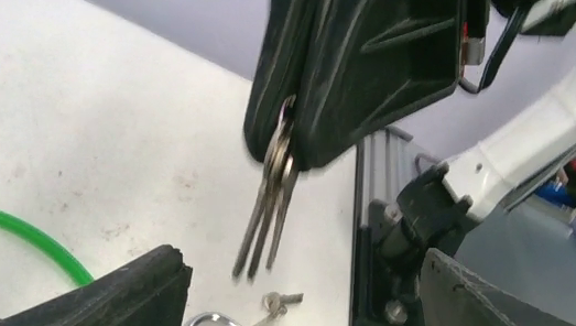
Is the gap between the camera and the surface at (290, 321) smaller than 20 cm? Reply YES or NO.
Answer: NO
How far does the surface at (463, 4) lie from the point of view of this shot? (Unit: cm)
Answer: about 16.3 cm
distance camera the surface at (227, 80)
(Unit: cm)
Answer: about 73.4 cm
